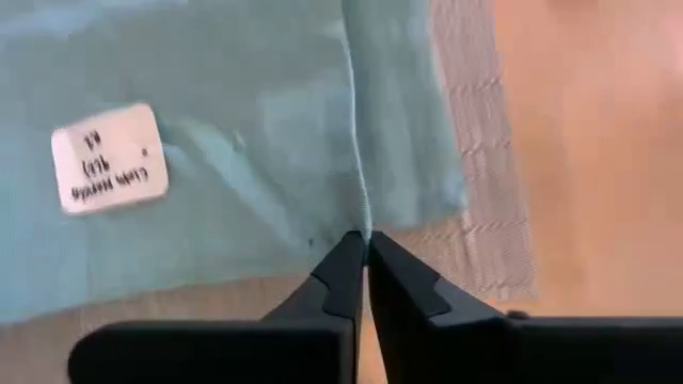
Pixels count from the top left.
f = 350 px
Input: What is the distance between the spot at pixel [578, 301] and the spot at pixel [481, 68], measured point to point?
(A) 9.9cm
(B) 2.2cm
(C) 6.0cm
(D) 3.6cm
Output: (A) 9.9cm
Input: I want to know how far the spot at pixel [326, 175] is from the camera.
(A) 13.5cm
(B) 25.5cm
Output: (A) 13.5cm
Input: For this image, determine the depth of the spot at pixel [471, 197].
(A) 28.6cm
(B) 13.7cm
Output: (B) 13.7cm
Input: Q: distance between the spot at pixel [326, 175] and the spot at pixel [280, 75]?
(A) 9.4cm
(B) 4.4cm
Output: (B) 4.4cm
Input: I'm checking: the spot at pixel [170, 91] further than 7cm from the camera?
(A) No
(B) Yes
Output: (B) Yes
Input: From the camera, how far is the spot at pixel [578, 301]?
(A) 6.0cm
(B) 4.0cm
(C) 13.4cm
(D) 8.9cm
Output: (C) 13.4cm
Input: Compute the depth of the spot at pixel [120, 111] in camera coordinates.
(A) 57.9cm
(B) 117.7cm
(C) 28.5cm
(D) 14.0cm
Output: (D) 14.0cm
Input: What depth does the camera see the spot at pixel [280, 75] at?
(A) 27.4cm
(B) 13.7cm
Output: (B) 13.7cm
